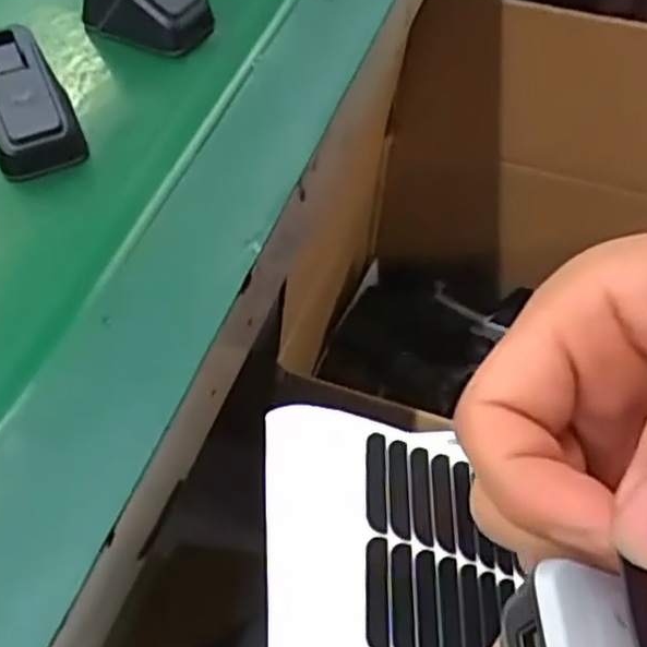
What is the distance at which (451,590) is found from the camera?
253mm

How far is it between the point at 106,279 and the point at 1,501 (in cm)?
10.6

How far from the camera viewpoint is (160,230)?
0.337 m

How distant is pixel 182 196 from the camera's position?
0.348 metres

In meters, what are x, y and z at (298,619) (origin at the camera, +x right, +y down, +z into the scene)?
(-0.008, 0.089, 0.227)

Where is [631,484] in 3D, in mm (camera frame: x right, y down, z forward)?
(57, 30, 148)

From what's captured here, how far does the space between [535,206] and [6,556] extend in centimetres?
75.3

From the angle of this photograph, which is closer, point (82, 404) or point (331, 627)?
point (331, 627)

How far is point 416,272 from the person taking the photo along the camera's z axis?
1.034 m

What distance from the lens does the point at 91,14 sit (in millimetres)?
436

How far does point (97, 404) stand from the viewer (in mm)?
284

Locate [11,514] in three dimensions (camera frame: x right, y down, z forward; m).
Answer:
(-0.107, 0.065, 0.255)

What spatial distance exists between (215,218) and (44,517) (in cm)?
15.0

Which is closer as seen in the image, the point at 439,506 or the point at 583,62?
the point at 439,506

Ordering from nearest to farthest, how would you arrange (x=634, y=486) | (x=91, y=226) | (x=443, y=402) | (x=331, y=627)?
(x=634, y=486) → (x=331, y=627) → (x=91, y=226) → (x=443, y=402)

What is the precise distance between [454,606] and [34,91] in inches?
11.40

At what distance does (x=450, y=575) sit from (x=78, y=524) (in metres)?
0.126

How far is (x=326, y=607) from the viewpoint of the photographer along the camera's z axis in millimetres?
232

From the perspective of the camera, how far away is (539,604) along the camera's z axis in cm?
14.8

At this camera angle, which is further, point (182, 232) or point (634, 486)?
point (182, 232)

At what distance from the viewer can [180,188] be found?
35.3 centimetres

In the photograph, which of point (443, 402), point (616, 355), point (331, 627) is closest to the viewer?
point (616, 355)

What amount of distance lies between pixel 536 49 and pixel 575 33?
1.31 inches
